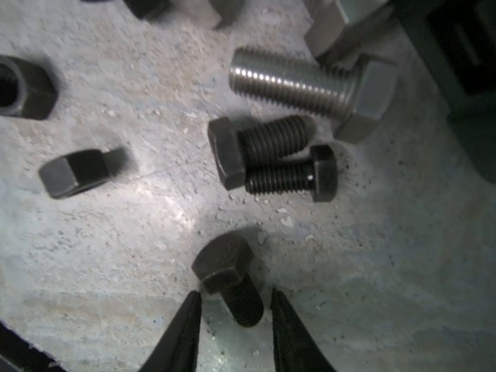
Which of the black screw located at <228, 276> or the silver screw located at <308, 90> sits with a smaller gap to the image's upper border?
the silver screw
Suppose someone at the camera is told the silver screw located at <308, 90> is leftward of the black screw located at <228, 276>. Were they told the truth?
no
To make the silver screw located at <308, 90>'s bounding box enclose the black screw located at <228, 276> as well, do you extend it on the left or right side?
left
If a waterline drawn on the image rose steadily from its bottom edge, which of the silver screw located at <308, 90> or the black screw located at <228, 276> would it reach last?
the silver screw
